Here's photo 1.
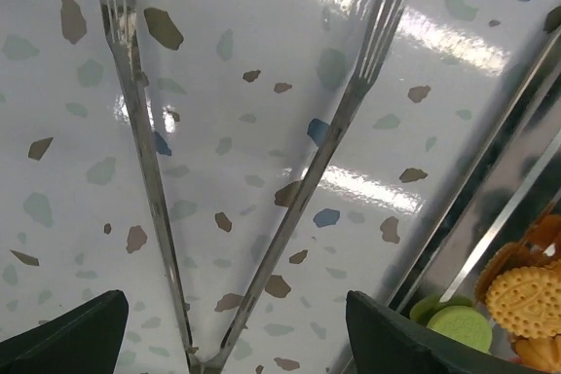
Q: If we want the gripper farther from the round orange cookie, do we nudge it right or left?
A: Left.
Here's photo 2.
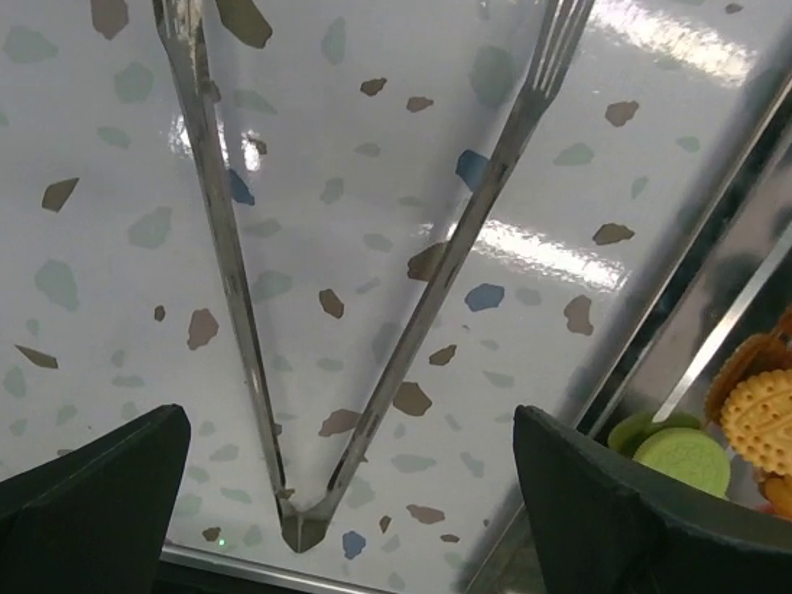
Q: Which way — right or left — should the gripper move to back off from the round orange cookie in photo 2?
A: Left.
